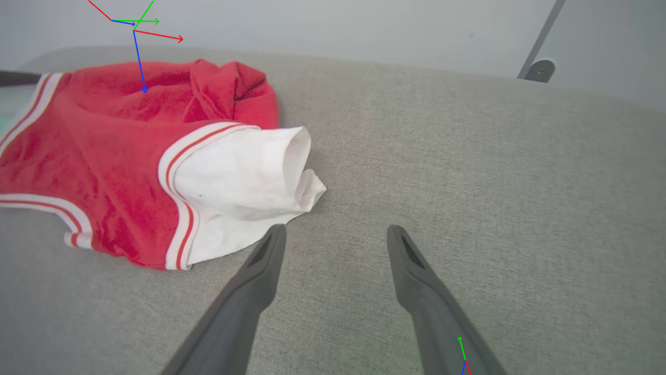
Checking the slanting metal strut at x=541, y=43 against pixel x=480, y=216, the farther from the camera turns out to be the slanting metal strut at x=541, y=43.
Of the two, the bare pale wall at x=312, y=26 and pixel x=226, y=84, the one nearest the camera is pixel x=226, y=84.
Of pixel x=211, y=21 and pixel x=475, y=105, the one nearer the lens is pixel x=475, y=105.
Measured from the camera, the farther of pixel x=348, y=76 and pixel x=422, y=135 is pixel x=348, y=76.
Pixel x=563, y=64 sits 46.8 cm from the camera.
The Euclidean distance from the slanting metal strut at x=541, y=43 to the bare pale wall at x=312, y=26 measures 41.2 cm.
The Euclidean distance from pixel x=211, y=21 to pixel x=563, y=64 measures 70.0 cm.
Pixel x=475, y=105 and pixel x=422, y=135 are 7.5 cm apart.
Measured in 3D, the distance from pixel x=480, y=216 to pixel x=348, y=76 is 21.4 cm.
